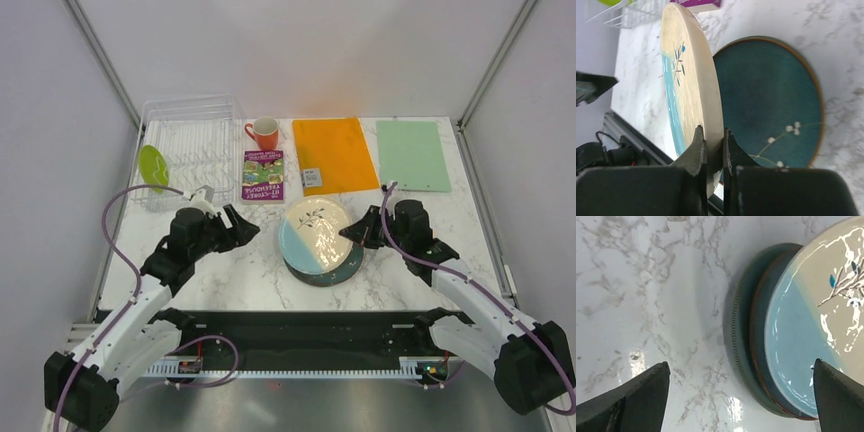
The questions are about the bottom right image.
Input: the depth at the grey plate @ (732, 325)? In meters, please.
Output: 0.300
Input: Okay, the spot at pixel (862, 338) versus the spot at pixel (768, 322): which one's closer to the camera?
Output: spot at pixel (768, 322)
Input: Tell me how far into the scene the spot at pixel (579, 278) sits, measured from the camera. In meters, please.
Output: 0.246
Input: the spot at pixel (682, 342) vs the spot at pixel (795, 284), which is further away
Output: spot at pixel (682, 342)
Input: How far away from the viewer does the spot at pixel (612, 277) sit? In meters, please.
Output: 0.260
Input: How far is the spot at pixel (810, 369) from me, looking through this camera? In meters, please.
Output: 0.267
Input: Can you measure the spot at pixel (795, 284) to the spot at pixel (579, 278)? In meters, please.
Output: 0.181
